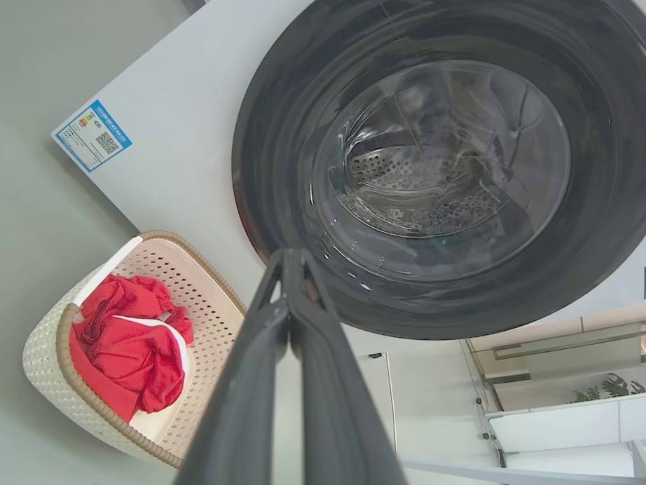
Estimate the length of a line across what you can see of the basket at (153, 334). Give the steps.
Physical size ≈ 25.2 cm
Edge pixels: (83, 428), (207, 263)
Apparent size = √((207 − 83)² + (428 − 263)²) = 206 px
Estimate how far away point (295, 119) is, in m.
0.41
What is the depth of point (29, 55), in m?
0.53
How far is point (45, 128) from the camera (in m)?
0.53
